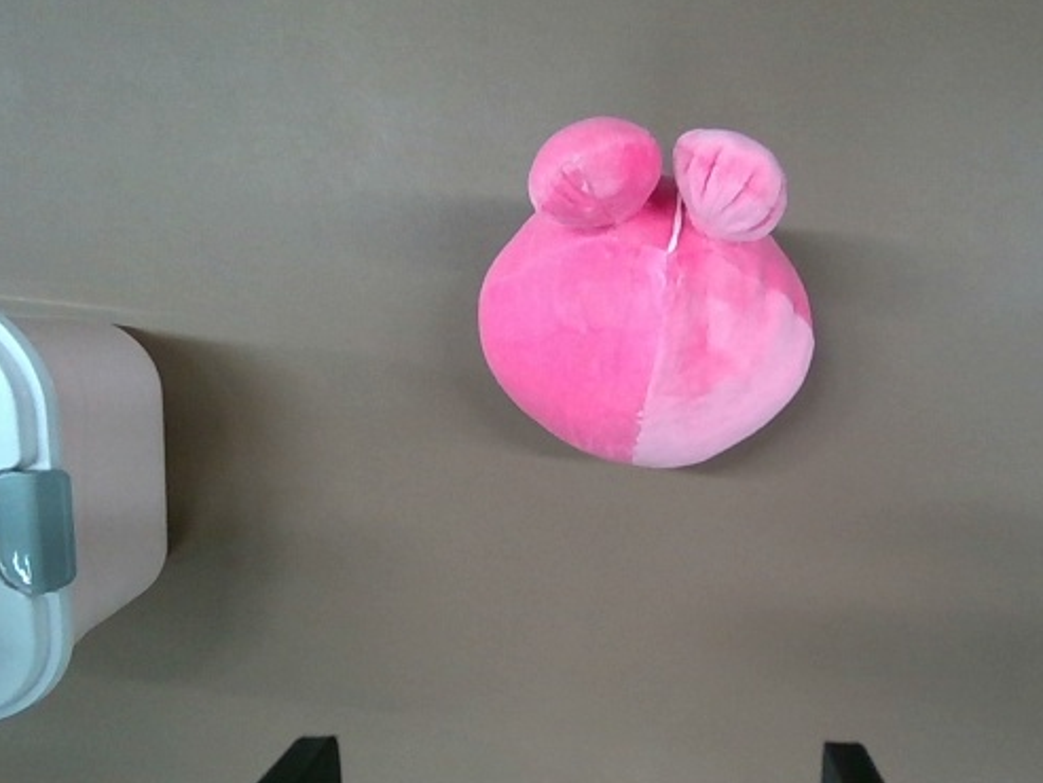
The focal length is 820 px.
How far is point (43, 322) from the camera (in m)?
0.464
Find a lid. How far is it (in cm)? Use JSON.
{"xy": [15, 487], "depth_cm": 41.2}
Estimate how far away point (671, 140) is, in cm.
50.9
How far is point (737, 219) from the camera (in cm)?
35.8
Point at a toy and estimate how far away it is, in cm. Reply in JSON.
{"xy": [646, 322], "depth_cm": 39.0}
